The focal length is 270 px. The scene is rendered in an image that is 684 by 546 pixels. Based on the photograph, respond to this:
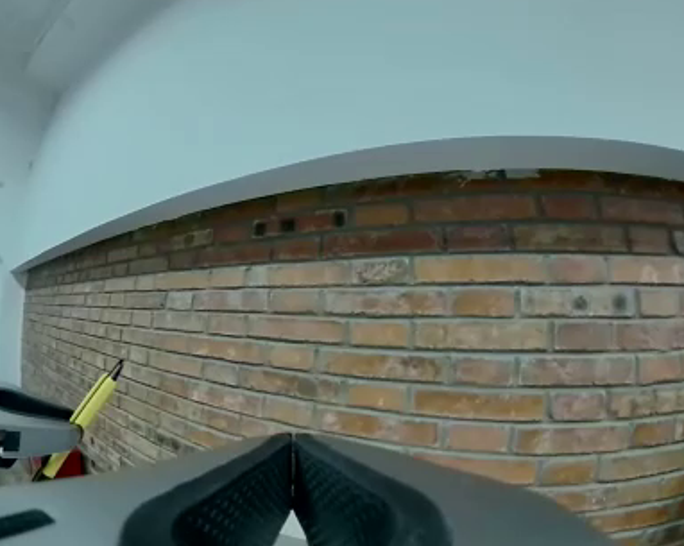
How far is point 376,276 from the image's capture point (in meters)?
0.50

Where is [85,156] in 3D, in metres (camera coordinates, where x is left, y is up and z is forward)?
(0.998, 0.492, 0.752)

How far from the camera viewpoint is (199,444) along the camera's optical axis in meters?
0.54

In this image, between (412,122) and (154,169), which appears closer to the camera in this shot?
(412,122)

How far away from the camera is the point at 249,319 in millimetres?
563

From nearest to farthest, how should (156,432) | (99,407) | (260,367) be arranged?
(99,407)
(260,367)
(156,432)

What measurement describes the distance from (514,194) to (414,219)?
0.623ft

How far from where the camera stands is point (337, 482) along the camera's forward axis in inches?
2.88

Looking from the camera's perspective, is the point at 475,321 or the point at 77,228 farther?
the point at 77,228

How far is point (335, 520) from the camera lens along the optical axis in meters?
0.07

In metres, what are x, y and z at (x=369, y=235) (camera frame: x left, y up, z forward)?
(-0.054, 0.072, 0.521)

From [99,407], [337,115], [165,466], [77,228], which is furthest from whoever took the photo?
[77,228]

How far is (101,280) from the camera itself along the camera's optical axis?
31.12 inches

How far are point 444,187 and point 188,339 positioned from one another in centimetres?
67.6

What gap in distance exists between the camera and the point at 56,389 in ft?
2.69

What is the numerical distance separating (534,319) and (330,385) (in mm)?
377

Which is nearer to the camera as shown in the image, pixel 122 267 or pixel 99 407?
pixel 99 407

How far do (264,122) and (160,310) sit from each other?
57.2cm

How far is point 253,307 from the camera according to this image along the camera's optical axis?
0.57 m

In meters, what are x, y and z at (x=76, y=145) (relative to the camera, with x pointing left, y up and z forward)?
(1.179, 0.615, 0.827)

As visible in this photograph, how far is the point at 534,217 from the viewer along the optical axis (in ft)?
1.44

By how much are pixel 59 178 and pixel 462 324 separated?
5.464 ft

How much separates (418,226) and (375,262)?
10.3 centimetres
